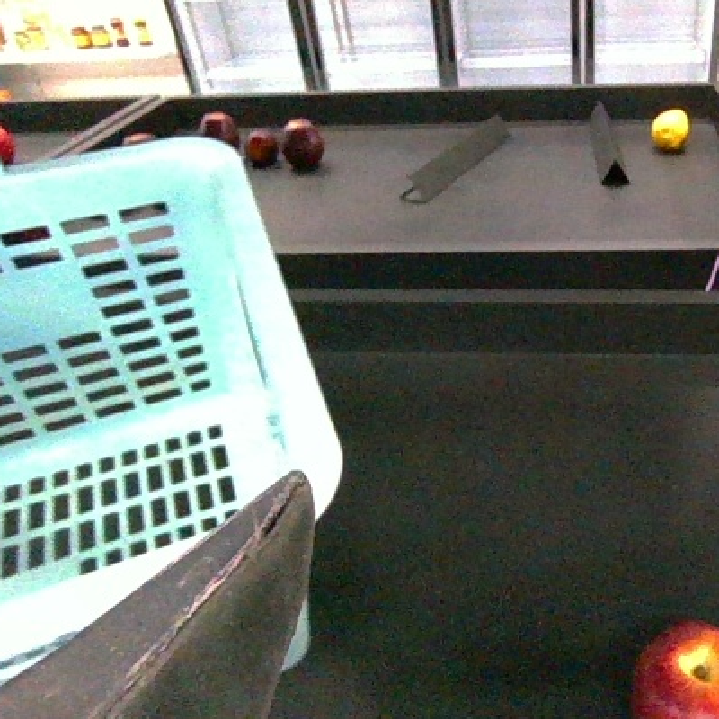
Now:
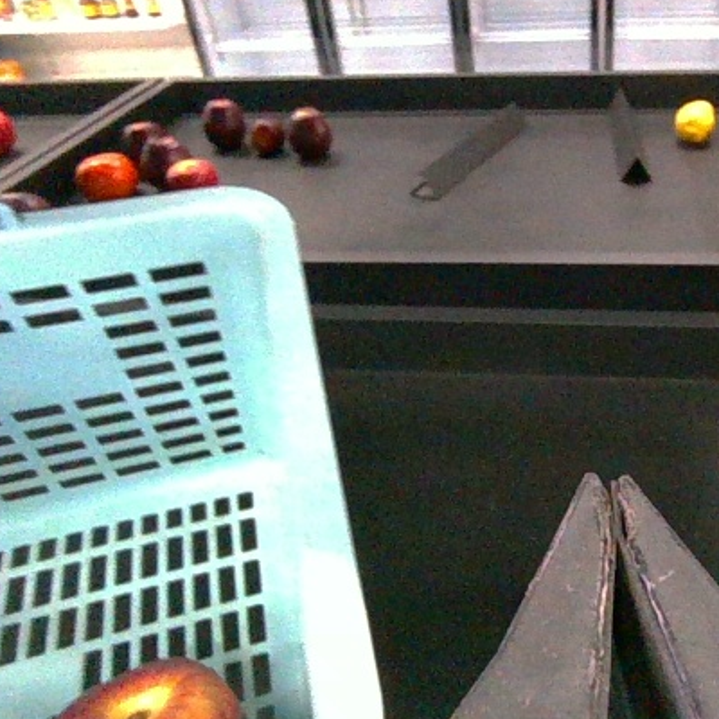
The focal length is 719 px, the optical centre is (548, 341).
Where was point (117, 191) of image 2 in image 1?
hidden
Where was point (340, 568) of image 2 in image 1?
moved
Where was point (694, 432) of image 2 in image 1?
[670, 399]
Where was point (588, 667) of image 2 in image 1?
on the gripper
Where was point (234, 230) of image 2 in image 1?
moved
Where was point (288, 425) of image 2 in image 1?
moved
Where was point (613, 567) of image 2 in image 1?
on the gripper
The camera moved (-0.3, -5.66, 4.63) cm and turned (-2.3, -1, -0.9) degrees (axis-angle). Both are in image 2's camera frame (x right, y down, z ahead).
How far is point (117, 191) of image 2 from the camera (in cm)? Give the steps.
In image 1: hidden, so can't triangulate
Depth ≈ 114.1 cm
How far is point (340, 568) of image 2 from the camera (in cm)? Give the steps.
In image 1: it moved, so can't triangulate
Depth ≈ 23.6 cm
